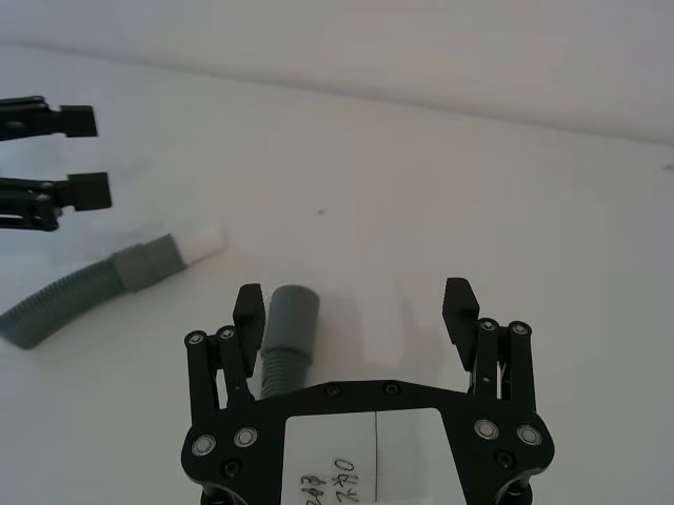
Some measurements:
[request] Give the depth of the surface at (169, 86) relative to the camera. I need it in m.
[reply] About 0.412 m.
[request] Work out whether the surface at (157, 152) or the surface at (292, 466) is the more distant one.
[reply] The surface at (157, 152).
[request] How much extra depth does the surface at (483, 71) have over the surface at (176, 488) in m?
[reply] About 0.172 m.
[request] Checking: how far is the surface at (233, 389) from my camera right now in m?
[reply] About 0.130 m.
[request] What's the depth to the surface at (418, 124) in m?
[reply] About 0.374 m.
